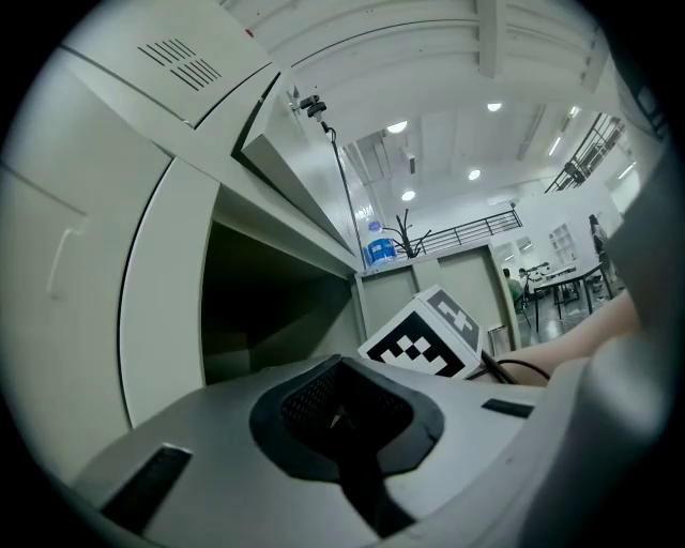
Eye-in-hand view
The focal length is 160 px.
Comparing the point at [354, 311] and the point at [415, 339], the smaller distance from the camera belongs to the point at [415, 339].
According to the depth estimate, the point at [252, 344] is 43.1 centimeters from the camera.
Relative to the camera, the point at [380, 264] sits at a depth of 35.7 centimeters.
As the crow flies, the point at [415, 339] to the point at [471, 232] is 668.1 centimeters.
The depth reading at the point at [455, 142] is 299.4 centimeters.
